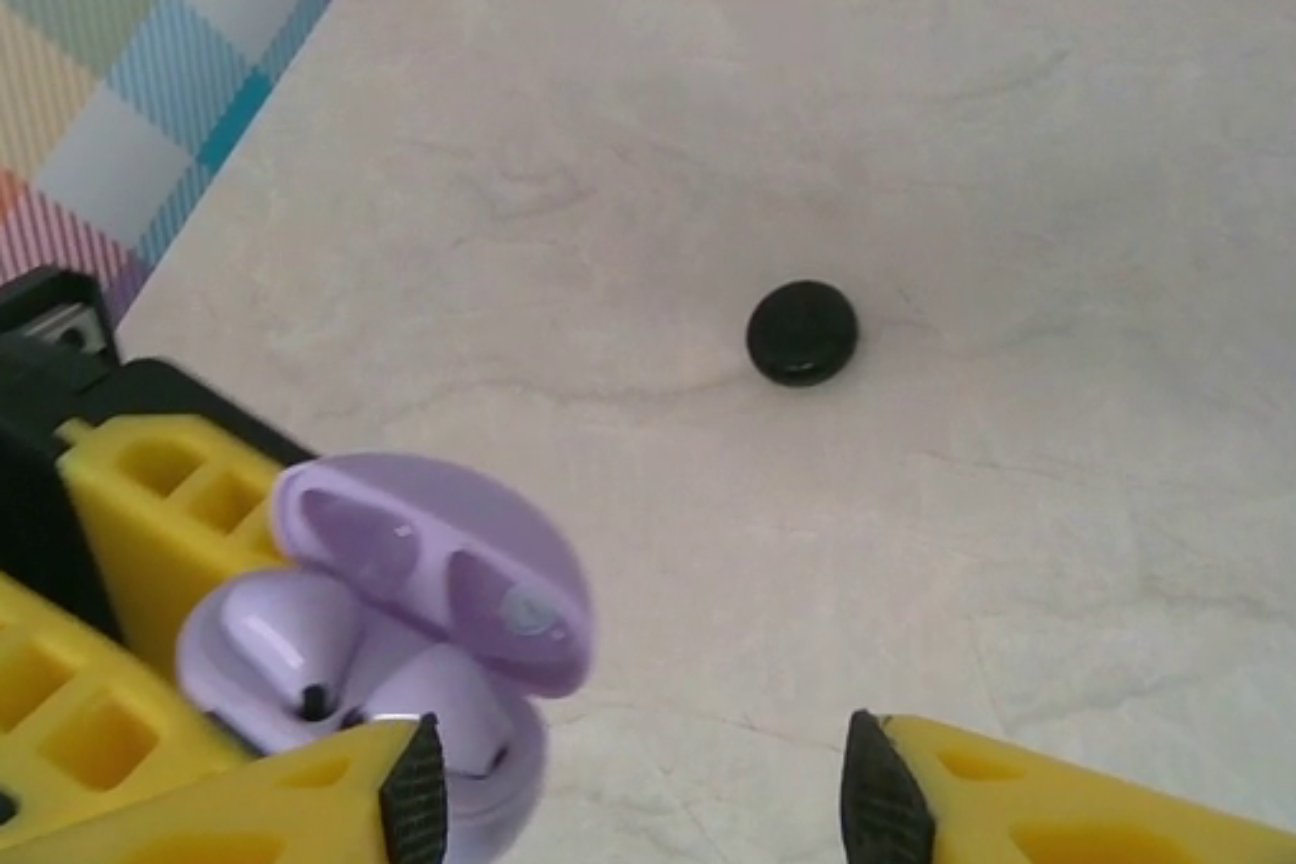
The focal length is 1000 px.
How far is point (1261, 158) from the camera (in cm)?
39.5
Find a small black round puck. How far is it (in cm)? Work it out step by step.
Pixel: (804, 326)
Edges: (748, 332), (857, 332)
Span in the image = 857 − 748 = 109 px
Actual span ≈ 4.7 cm
Distance from the camera = focal length × actual span ÷ span in the image = 1000 × 4.7 ÷ 109 = 43.1 cm
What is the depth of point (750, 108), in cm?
52.3
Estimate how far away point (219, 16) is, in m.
0.753
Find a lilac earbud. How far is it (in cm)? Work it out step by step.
Pixel: (296, 623)
Edges: (254, 577), (345, 677)
Span in the image = √((345 − 254)² + (677 − 577)²) = 135 px
Actual span ≈ 1.7 cm
Distance from the camera = focal length × actual span ÷ span in the image = 1000 × 1.7 ÷ 135 = 12.6 cm
